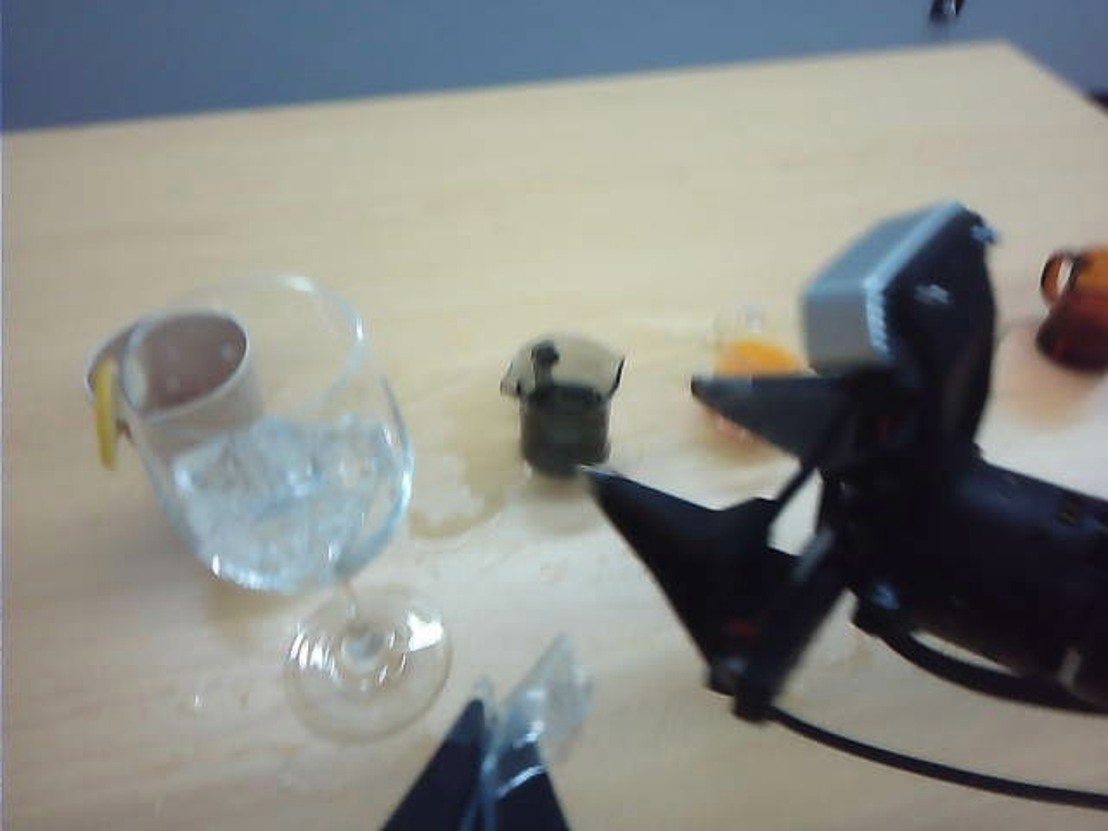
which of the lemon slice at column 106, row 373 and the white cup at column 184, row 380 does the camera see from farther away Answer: white cup
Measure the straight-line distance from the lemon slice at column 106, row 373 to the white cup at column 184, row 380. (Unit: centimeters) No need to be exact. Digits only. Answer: 8
